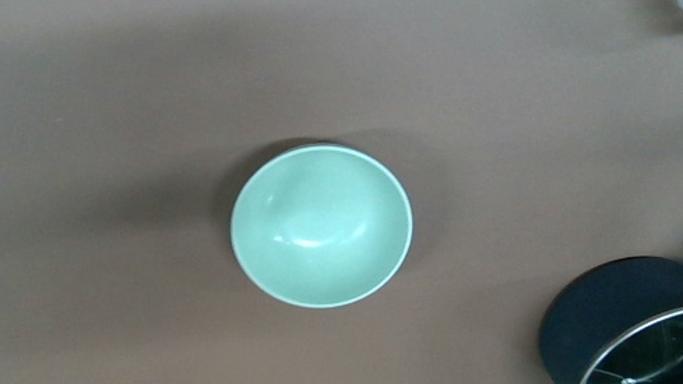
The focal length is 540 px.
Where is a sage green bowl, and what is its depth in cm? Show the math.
Location: (321, 228)
Opposite edges: (231, 226), (412, 226)
Span in pixels = 412 - 231 = 181 px
Real span: about 14.1 cm
Depth = focal length * real span / span in pixels = 540 * 14.1 / 181 = 42.1 cm
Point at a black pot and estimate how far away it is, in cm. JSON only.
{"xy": [643, 359], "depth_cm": 46.6}
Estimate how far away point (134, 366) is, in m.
0.525
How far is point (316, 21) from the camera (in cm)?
38.6
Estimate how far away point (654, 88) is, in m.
0.407
